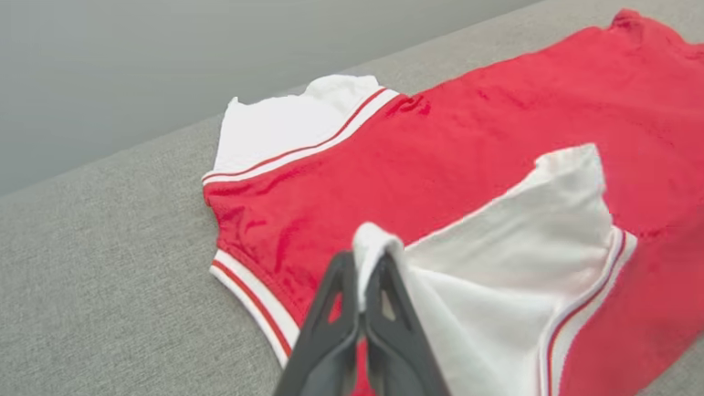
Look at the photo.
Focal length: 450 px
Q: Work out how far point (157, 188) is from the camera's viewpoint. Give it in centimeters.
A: It's roughly 31.9 centimeters from the lens.
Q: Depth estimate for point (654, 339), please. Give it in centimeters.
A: 20.9 centimeters.
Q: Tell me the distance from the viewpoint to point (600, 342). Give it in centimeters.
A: 20.5 centimeters, roughly.
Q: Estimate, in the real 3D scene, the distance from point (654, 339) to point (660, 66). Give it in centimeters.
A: Somewhere around 26.6 centimeters.
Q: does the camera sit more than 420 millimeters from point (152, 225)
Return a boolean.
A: false
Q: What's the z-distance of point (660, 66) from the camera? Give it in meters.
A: I'd estimate 0.375 meters.
